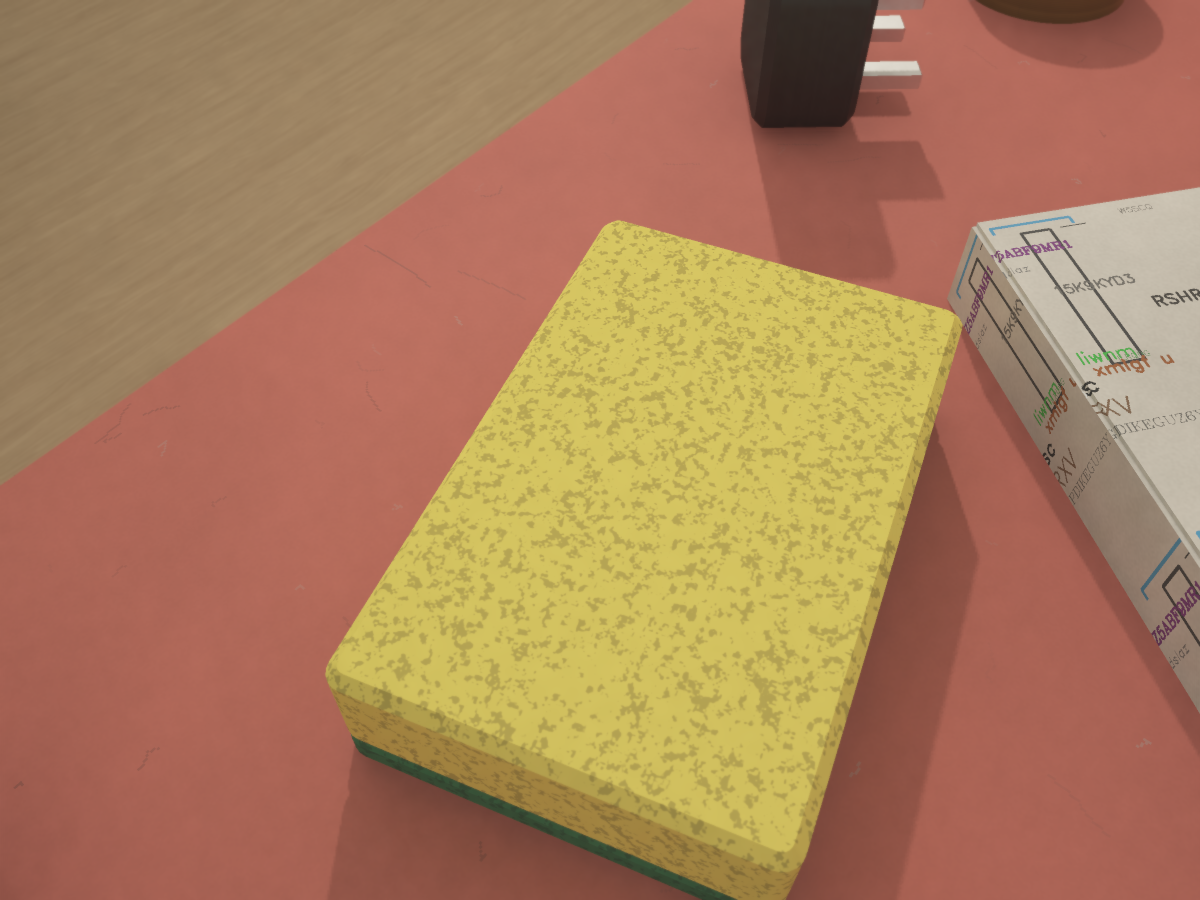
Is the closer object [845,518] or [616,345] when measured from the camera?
[845,518]

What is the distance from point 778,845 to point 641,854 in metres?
0.03

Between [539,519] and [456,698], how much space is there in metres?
0.03

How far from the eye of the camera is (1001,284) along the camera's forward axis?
225 mm

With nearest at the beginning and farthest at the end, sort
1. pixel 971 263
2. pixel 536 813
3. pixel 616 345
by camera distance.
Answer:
pixel 536 813 < pixel 616 345 < pixel 971 263

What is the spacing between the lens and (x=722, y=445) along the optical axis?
0.615 ft

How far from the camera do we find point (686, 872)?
0.16 m

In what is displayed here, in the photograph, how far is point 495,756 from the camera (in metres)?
0.15

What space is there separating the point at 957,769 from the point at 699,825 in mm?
56

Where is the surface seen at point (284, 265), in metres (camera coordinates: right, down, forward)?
(-0.460, -0.269, 1.585)

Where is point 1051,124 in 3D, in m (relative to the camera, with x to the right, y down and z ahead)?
(0.121, -0.087, 0.290)

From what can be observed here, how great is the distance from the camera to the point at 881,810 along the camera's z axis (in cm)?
17.6

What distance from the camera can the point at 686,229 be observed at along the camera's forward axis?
26.4 centimetres

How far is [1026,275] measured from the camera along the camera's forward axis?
0.728ft

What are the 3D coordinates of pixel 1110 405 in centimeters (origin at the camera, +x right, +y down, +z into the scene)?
(9.4, -0.8, 20.0)

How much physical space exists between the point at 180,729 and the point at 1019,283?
0.18m

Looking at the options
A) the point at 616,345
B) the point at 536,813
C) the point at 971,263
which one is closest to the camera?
the point at 536,813

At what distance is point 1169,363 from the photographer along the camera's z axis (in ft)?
0.68

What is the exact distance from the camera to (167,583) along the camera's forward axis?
202mm

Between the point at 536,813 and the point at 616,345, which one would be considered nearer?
the point at 536,813

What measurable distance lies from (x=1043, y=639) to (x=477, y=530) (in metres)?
0.10
